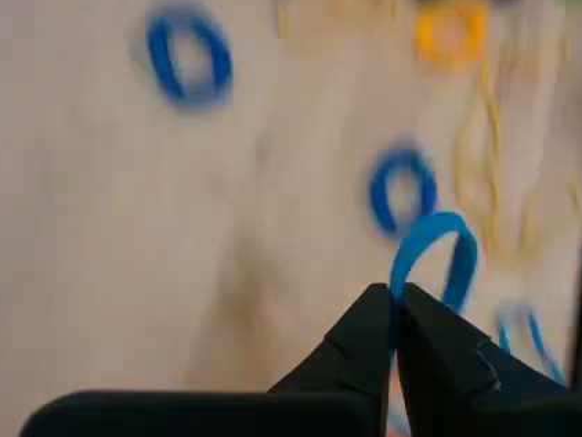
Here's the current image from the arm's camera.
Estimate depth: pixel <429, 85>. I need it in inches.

~11.4 in

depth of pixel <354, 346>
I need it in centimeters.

~7.0 cm

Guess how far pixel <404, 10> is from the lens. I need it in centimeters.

~29.5 cm

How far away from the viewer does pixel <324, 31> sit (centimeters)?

~28.3 cm

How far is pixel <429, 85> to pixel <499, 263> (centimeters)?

~12.7 cm

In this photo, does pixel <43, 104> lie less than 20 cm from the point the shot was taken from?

no

